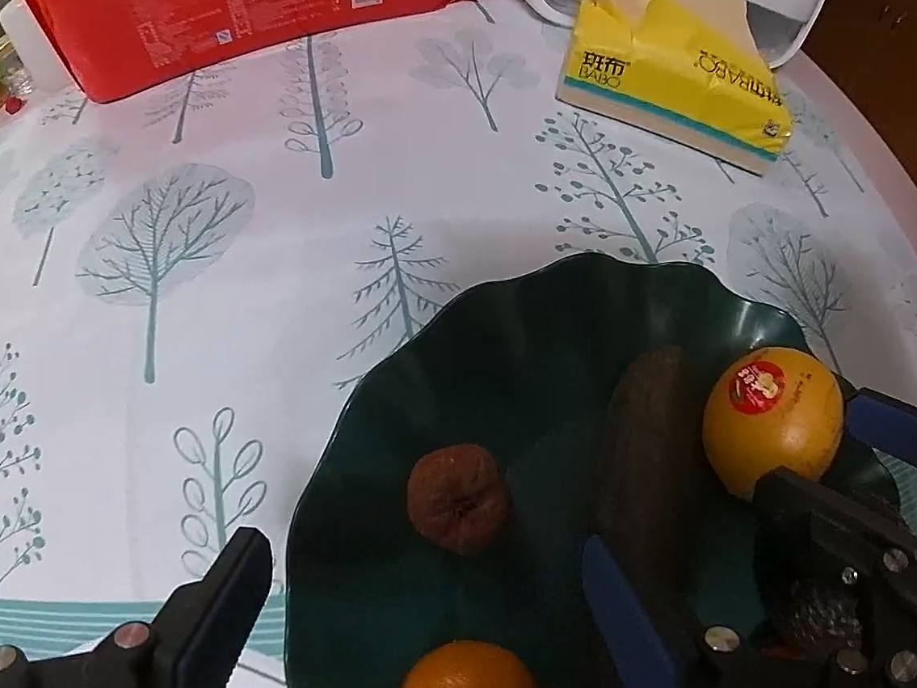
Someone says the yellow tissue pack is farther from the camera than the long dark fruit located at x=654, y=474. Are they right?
Yes
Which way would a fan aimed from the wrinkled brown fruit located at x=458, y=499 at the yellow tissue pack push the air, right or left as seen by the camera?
Right
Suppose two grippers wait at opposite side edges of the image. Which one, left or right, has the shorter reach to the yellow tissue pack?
Right
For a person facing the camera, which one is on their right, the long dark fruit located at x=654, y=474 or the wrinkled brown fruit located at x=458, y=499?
The wrinkled brown fruit
